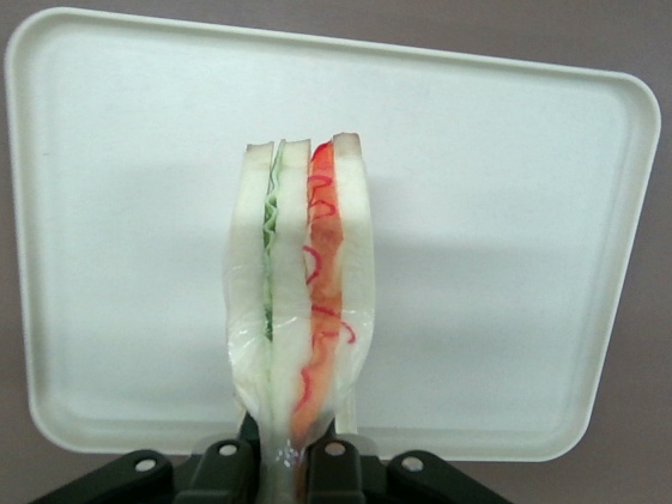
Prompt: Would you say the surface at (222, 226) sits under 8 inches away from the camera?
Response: no

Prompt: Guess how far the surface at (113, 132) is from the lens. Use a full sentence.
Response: The camera is separated from the surface at (113, 132) by 10.6 inches.

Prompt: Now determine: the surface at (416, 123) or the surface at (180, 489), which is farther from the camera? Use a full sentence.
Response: Out of the surface at (416, 123) and the surface at (180, 489), the one further from the camera is the surface at (416, 123).

